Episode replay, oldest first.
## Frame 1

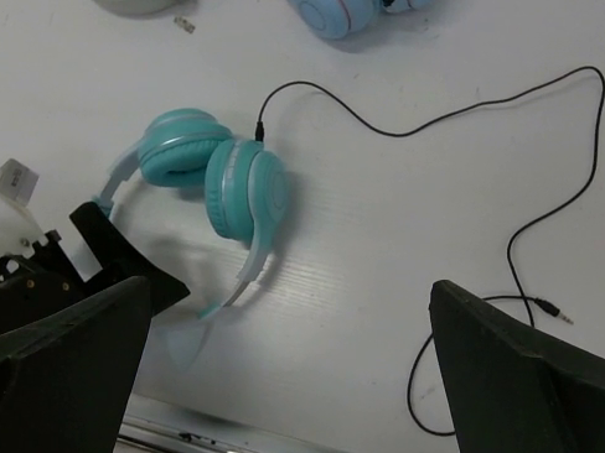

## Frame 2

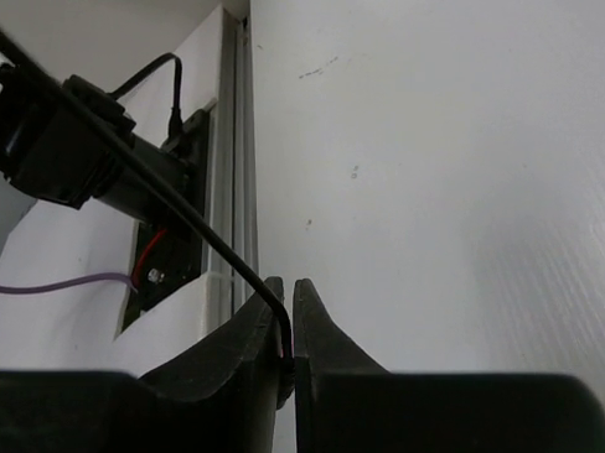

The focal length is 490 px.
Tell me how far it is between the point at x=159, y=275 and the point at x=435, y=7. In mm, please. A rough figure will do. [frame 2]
274mm.
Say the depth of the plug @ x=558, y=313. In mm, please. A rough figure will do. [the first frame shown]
392mm.
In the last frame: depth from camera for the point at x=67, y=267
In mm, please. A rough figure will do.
569mm.
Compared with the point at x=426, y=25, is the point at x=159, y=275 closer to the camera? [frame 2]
No.
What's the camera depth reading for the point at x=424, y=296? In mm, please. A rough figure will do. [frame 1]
419mm.
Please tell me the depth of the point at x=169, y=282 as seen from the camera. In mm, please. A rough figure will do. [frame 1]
410mm.
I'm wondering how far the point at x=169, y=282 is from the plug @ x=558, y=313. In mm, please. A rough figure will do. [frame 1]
322mm.
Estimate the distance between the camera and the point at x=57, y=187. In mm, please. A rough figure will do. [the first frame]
518mm.
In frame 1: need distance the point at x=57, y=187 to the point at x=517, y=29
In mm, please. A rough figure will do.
491mm.
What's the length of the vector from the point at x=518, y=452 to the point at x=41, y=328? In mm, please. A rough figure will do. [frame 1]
96mm.
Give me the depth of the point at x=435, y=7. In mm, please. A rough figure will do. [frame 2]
300mm.
